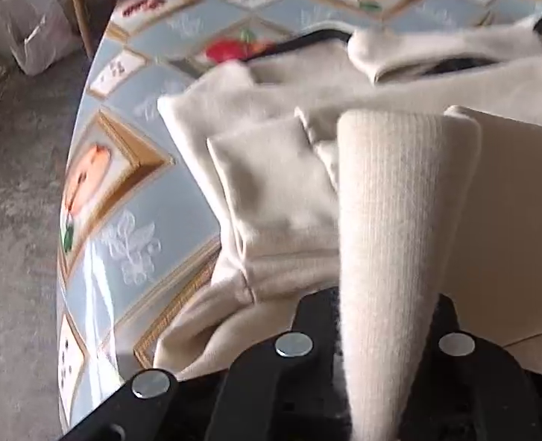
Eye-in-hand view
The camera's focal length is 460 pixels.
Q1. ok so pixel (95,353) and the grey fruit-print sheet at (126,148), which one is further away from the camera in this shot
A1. the grey fruit-print sheet at (126,148)

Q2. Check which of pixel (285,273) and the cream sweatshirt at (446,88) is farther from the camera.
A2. the cream sweatshirt at (446,88)

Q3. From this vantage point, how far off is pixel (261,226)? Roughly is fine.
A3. 26 centimetres

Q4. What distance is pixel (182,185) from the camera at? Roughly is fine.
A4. 33 centimetres

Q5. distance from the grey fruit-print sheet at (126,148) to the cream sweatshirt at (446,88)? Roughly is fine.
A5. 27 centimetres

